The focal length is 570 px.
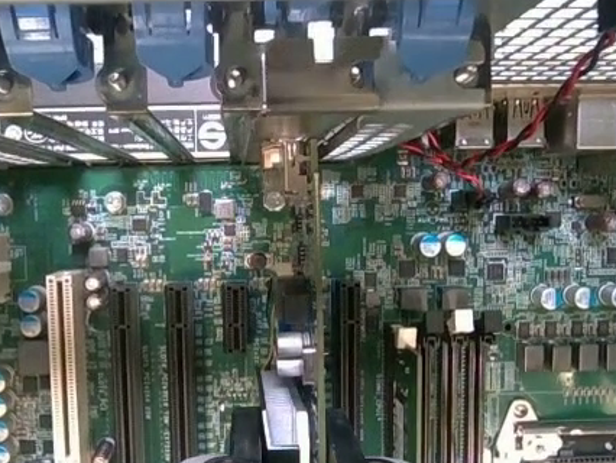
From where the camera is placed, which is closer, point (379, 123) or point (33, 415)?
point (379, 123)

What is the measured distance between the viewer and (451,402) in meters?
0.22

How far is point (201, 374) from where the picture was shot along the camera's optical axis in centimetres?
21.0

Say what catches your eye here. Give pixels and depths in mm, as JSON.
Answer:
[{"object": "green motherboard", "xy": [464, 290], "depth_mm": 217}, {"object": "thin green-and-black gpu", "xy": [287, 440], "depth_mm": 124}]

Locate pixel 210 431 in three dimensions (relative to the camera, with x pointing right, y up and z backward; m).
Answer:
(-0.037, -0.076, -0.211)

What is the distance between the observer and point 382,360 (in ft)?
0.71

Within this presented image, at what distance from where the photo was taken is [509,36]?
132 mm

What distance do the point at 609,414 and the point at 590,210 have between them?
79 mm

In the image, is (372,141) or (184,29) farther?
(372,141)

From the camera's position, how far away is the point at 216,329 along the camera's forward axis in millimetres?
210

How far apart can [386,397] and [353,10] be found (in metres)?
0.16

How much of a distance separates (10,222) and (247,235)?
0.09 m

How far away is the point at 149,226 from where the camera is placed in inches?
8.09

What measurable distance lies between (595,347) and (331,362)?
9.7 centimetres

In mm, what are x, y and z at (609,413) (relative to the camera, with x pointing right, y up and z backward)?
(115, -70, -228)

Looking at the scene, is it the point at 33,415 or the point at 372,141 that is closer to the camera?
the point at 372,141

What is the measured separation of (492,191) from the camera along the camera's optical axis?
7.91 inches

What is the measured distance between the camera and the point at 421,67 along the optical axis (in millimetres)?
94
